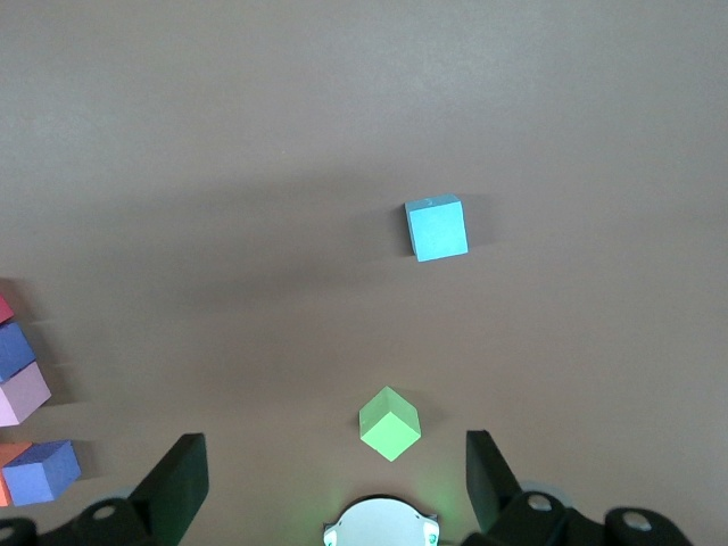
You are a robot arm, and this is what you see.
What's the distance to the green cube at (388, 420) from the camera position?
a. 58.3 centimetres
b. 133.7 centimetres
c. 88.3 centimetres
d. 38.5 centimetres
a
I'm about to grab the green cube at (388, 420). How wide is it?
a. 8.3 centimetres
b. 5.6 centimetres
a
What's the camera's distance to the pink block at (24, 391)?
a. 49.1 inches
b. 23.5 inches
b
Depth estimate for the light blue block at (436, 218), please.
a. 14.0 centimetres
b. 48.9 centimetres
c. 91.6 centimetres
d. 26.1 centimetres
b
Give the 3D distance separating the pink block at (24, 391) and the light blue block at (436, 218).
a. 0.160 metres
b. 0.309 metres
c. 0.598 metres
c
